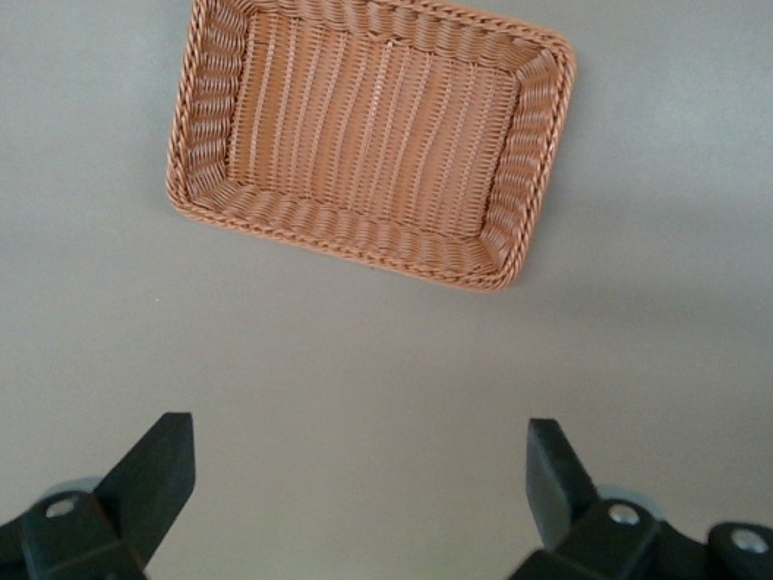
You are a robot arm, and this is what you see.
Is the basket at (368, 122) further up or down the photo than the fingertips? In the photo, the basket at (368, 122) appears further up.
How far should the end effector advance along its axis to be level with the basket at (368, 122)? About 0.422 m along the axis.
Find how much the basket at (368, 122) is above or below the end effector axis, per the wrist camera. Roughly 0.139 m up.
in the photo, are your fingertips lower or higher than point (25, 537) The fingertips are higher in the photo.
